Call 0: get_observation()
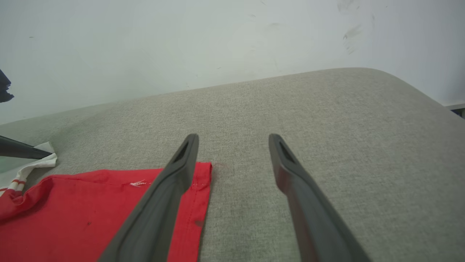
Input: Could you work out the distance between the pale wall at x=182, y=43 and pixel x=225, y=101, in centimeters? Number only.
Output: 27.2
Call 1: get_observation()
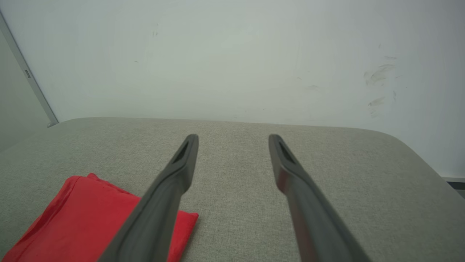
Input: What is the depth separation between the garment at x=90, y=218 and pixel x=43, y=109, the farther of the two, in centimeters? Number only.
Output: 63.3
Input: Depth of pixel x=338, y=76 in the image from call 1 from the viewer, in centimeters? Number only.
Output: 56.4
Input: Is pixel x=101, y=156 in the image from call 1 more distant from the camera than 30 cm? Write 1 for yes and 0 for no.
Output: 1
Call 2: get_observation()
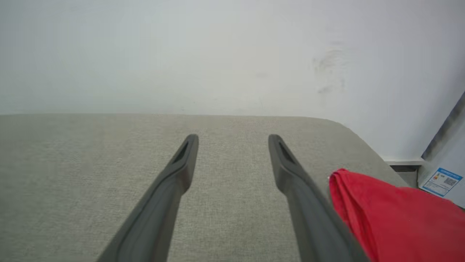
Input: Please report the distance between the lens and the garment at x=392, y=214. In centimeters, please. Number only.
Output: 19.9
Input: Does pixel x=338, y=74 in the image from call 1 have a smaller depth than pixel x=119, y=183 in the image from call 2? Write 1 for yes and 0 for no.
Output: 0
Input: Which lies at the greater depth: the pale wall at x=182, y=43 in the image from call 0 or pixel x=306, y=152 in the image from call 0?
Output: pale wall at x=182, y=43 in the image from call 0
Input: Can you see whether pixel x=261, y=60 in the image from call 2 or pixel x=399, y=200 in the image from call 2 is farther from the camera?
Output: pixel x=261, y=60 in the image from call 2
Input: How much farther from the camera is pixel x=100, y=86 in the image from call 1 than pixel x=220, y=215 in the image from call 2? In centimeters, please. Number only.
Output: 55.6
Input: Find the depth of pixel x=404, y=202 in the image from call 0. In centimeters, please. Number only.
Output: 14.4
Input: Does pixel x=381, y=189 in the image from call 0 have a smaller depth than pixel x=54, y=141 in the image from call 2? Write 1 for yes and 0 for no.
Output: 1
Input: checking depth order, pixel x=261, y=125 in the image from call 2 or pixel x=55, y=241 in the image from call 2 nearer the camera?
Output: pixel x=55, y=241 in the image from call 2
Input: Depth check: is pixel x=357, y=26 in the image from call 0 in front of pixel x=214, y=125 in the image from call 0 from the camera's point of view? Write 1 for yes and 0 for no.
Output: 0
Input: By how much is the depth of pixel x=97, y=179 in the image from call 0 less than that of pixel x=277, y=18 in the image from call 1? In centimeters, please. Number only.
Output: 32.6
